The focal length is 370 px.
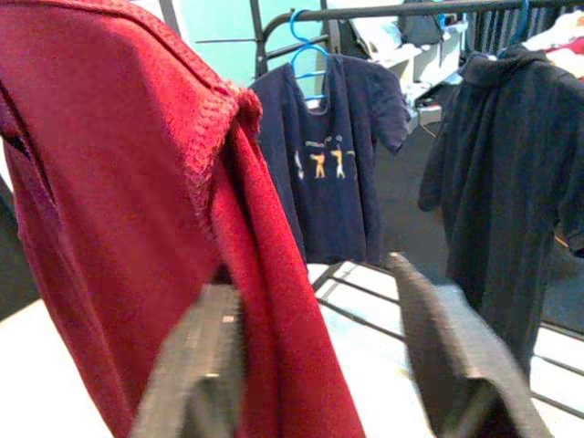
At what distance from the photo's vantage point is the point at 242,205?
8.4 cm

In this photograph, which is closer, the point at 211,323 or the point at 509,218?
the point at 211,323

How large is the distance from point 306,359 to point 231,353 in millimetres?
24

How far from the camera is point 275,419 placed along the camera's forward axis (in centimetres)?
9.6

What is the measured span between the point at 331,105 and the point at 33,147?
0.653 meters

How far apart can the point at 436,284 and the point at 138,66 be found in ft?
0.296

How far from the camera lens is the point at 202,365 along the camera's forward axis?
68 mm

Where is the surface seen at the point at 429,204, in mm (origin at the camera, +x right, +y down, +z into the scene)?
(305, -14, 793)

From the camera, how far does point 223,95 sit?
0.085m

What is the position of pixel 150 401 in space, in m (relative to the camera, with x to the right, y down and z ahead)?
(-0.024, 0.033, 0.063)

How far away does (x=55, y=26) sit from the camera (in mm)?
102

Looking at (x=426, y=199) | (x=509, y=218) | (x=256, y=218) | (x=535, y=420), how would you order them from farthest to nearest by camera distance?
(x=426, y=199) > (x=509, y=218) > (x=256, y=218) > (x=535, y=420)

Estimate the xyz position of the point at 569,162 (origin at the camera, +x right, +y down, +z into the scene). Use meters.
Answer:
(0.360, -0.062, 0.464)

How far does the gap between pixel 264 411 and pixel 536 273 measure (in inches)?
23.23

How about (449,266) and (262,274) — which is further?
(449,266)

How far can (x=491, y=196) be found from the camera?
0.594 meters

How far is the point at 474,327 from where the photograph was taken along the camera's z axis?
7.5cm

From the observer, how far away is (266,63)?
766mm

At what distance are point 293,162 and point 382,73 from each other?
10.12 inches

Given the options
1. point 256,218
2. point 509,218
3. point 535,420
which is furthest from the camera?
point 509,218

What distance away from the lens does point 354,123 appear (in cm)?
76.2

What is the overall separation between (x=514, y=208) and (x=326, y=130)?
1.243ft
